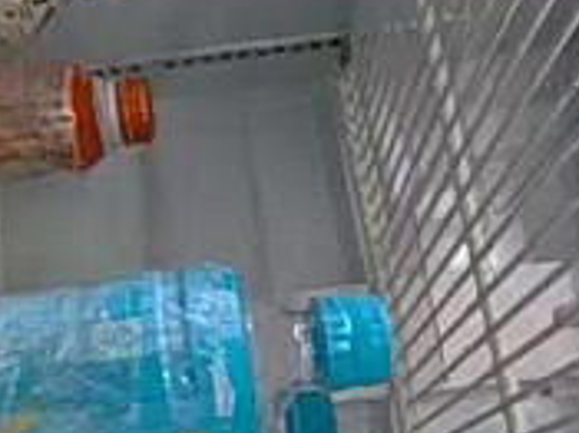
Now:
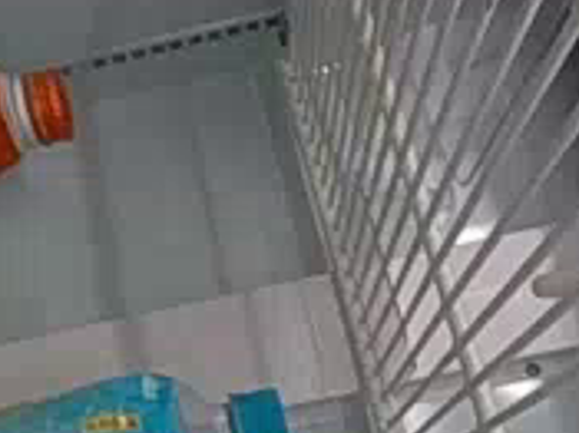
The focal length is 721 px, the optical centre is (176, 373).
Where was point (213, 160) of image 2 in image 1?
[267, 167]
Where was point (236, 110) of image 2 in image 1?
[292, 122]
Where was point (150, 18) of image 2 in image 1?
[222, 28]
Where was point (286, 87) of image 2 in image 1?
[341, 104]
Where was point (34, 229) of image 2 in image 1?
[93, 217]
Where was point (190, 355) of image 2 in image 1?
hidden
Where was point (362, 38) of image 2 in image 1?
[433, 80]
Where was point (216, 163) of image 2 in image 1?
[269, 170]
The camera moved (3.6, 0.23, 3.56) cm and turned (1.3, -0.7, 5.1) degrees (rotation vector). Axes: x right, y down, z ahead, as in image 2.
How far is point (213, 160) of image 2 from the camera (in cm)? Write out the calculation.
Match in image 1: (267, 167)
Lens distortion: small
Without the rotation = (267, 167) rotated by (-1.3, 0.7, -5.1) degrees = (257, 177)
Shift in x = 257 - 213 = 44 px
Pixels from centre = 257 - 176 = 81 px
Depth = (focal length * move right - pixels from centre * move ahead) / shift = (721 * 3.6 - 81 * 3.56) / 44 = (2595.6 - 288.36) / 44 = 2307.24 / 44 = 52.4 cm
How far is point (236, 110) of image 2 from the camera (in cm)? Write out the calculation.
Match in image 1: (292, 122)
Lens distortion: small
Without the rotation = (292, 122) rotated by (-1.3, 0.7, -5.1) degrees = (278, 130)
Shift in x = 278 - 236 = 42 px
Pixels from centre = 278 - 176 = 102 px
Depth = (focal length * move right - pixels from centre * move ahead) / shift = (721 * 3.6 - 102 * 3.56) / 42 = (2595.6 - 363.12) / 42 = 2232.48 / 42 = 53.2 cm
